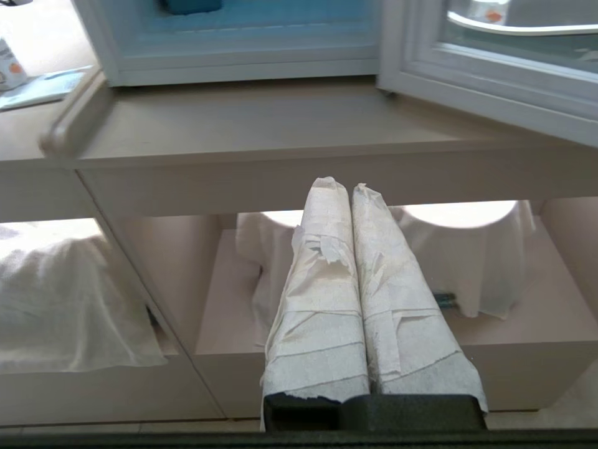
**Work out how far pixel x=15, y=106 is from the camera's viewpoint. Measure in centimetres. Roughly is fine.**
55 centimetres

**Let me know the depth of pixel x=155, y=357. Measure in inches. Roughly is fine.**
32 inches

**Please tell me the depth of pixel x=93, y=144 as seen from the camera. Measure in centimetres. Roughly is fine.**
48 centimetres

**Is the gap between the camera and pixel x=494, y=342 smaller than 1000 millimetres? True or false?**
True

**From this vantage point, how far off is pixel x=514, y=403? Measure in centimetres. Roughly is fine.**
100 centimetres

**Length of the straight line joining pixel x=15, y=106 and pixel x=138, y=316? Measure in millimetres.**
437 millimetres

